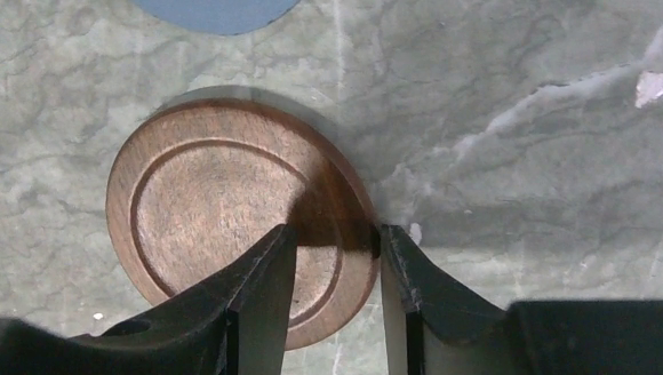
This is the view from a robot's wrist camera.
i need the depth for the spot at (254, 234)
Spell it out. -> Six inches.
What's the distance between the spot at (110, 190) and the spot at (222, 292)? Spell it out. -> Four inches.
Assess if the spot at (222, 292) is at a larger distance from the camera than the spot at (356, 0). -> No.
